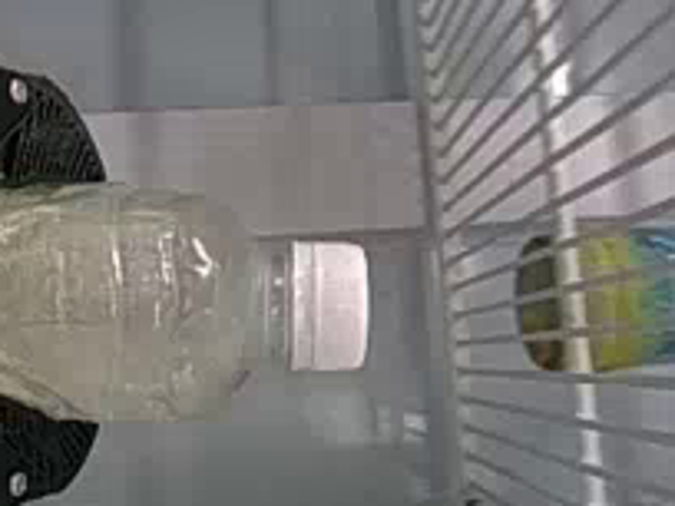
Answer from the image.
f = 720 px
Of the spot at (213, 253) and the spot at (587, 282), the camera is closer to the spot at (213, 253).
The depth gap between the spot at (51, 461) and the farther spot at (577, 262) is 5.0 inches.
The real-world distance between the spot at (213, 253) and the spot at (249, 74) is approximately 13.8 inches.
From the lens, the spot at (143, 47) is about 18.7 inches away.
